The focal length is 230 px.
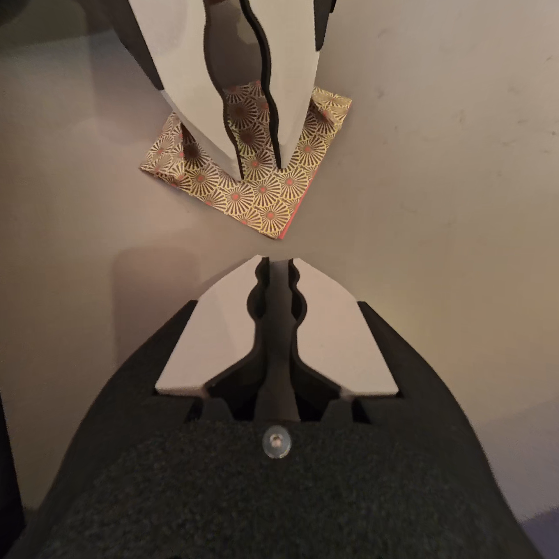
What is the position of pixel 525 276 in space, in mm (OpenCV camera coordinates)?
(156, -2, 149)

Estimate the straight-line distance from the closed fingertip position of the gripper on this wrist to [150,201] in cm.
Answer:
9.1

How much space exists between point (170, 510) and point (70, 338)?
0.475ft

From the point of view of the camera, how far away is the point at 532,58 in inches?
6.46

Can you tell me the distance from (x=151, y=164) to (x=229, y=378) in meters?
0.147

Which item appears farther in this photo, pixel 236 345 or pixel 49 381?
pixel 49 381

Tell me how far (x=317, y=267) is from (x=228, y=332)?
0.274 feet

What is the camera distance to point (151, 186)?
0.150 metres

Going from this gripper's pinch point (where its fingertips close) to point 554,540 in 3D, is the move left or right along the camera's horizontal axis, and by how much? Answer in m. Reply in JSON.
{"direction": "right", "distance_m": 0.157}

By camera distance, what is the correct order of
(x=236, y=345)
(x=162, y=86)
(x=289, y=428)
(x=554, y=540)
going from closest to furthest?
1. (x=289, y=428)
2. (x=236, y=345)
3. (x=162, y=86)
4. (x=554, y=540)

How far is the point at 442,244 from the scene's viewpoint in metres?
0.150

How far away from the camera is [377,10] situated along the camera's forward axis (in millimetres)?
166

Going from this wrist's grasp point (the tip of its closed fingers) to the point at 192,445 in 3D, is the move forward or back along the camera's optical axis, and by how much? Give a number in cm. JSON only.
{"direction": "back", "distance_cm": 9.4}

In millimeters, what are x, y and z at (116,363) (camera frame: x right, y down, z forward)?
(-97, 50, 139)

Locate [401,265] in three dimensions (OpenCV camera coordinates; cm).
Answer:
(7.8, -0.9, 14.8)

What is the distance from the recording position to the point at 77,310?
141 millimetres

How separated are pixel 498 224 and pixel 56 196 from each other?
0.928 ft

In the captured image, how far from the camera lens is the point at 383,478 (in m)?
0.044

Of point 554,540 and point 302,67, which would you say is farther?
point 554,540

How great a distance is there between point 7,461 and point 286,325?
0.579 ft

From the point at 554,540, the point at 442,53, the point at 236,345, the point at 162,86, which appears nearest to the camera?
the point at 236,345

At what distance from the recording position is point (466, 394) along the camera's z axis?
141 millimetres

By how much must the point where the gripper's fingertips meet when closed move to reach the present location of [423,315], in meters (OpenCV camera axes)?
(0.090, 0.033, 0.003)

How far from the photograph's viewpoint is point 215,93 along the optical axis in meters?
0.108

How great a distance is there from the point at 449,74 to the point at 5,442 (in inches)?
14.30

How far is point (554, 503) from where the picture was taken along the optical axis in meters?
0.135

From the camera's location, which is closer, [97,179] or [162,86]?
[162,86]
